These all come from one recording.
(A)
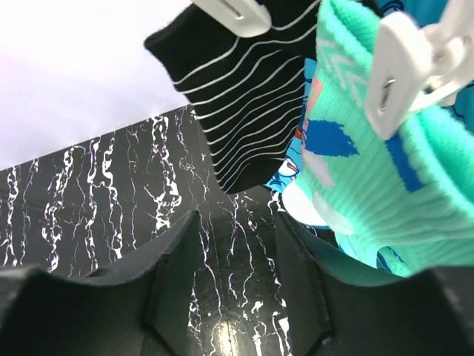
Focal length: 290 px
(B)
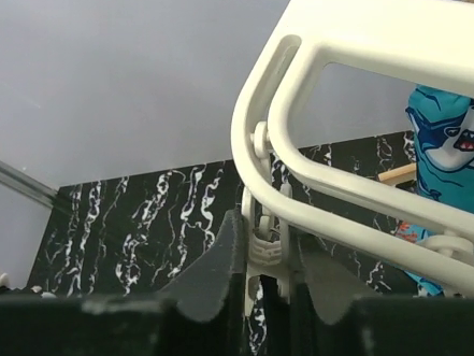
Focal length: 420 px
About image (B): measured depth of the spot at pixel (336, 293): 3.1 inches
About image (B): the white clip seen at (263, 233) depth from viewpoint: 5.2 inches
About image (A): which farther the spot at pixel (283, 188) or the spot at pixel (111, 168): the spot at pixel (111, 168)
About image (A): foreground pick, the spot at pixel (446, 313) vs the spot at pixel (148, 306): the spot at pixel (446, 313)
